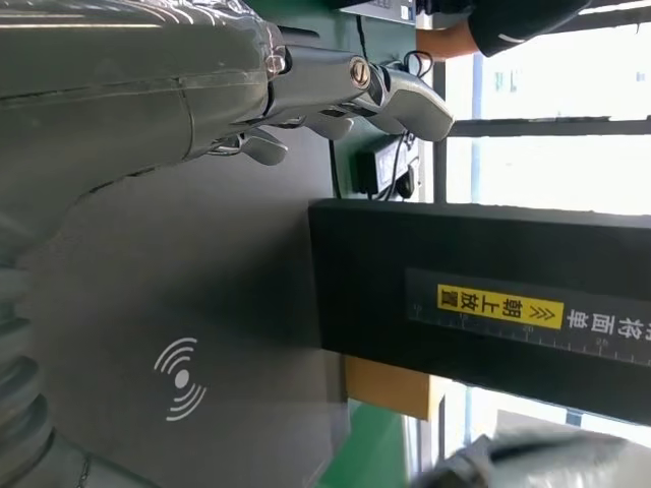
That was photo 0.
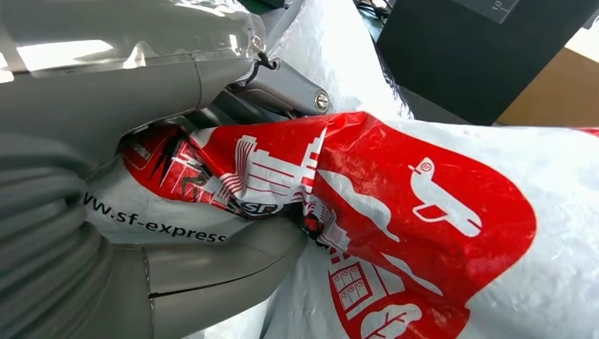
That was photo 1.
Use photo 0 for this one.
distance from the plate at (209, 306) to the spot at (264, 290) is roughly 0.06 metres
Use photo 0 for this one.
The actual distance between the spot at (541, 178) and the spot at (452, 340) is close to 2.64 metres.
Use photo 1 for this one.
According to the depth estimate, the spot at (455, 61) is 0.28 metres from the camera.
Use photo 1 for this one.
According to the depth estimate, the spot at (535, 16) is 0.24 metres from the camera.
